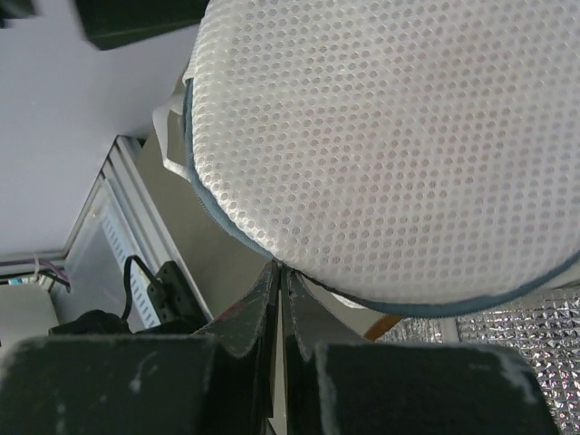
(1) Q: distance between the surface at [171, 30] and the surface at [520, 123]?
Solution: My estimate is 14.0 centimetres.
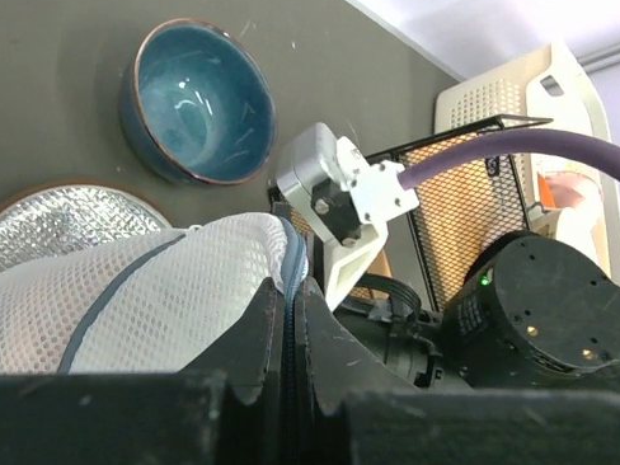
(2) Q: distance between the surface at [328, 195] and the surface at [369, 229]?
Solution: My estimate is 2.3 centimetres.
